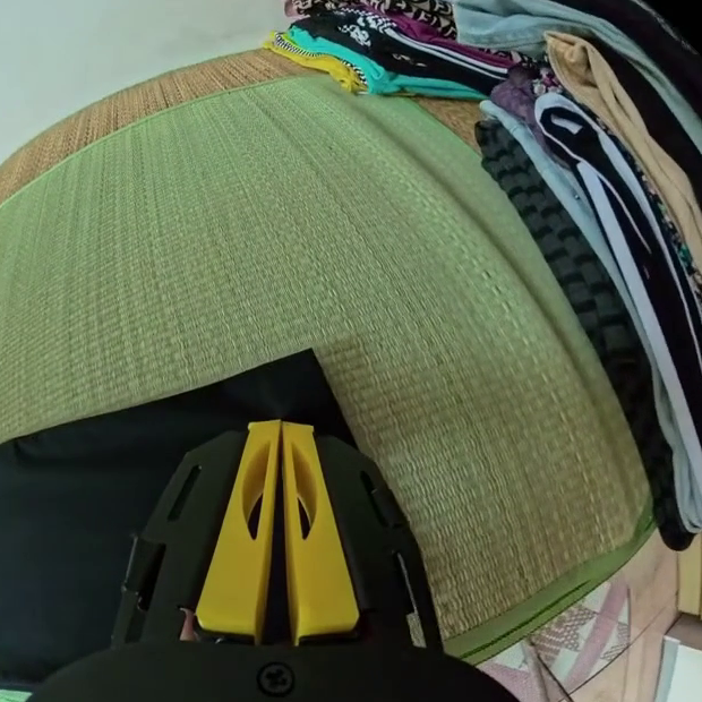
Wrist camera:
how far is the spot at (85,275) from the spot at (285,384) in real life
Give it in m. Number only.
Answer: 0.350
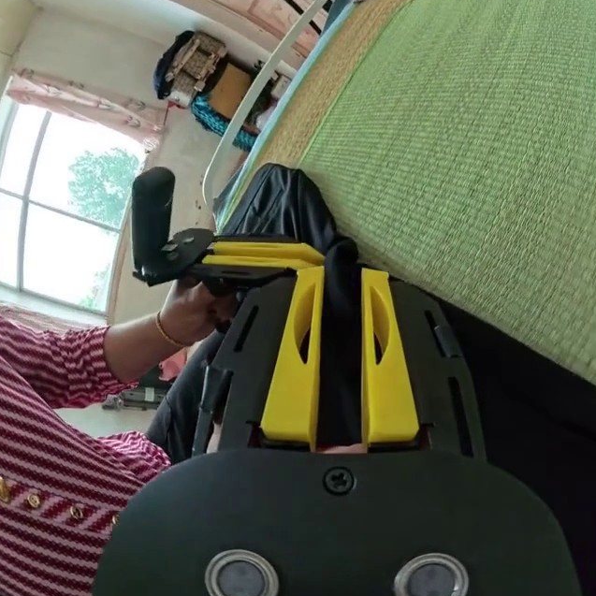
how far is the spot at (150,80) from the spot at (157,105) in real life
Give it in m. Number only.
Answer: 0.360
